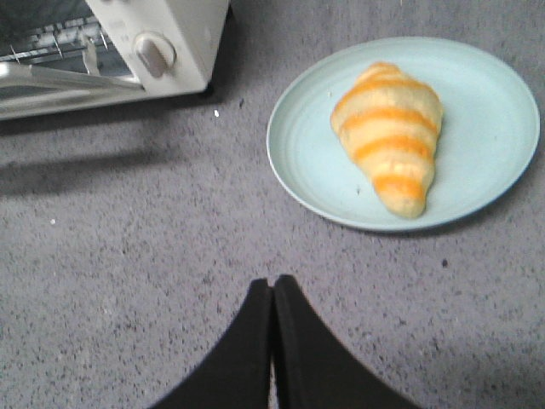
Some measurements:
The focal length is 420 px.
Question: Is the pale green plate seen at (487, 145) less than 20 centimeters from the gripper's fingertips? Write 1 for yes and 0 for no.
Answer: 0

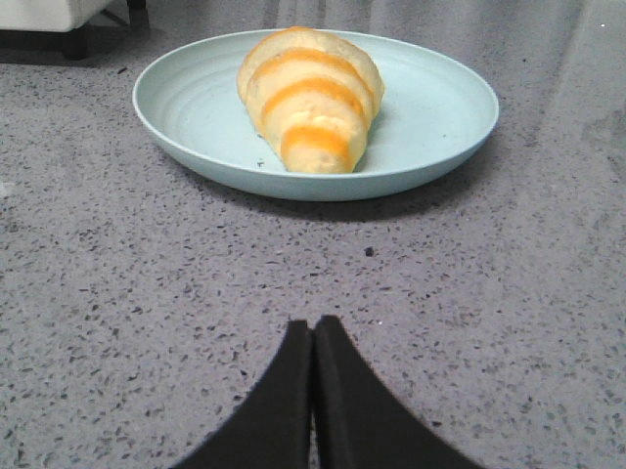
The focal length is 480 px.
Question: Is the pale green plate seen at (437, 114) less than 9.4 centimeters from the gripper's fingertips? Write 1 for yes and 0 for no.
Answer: 0

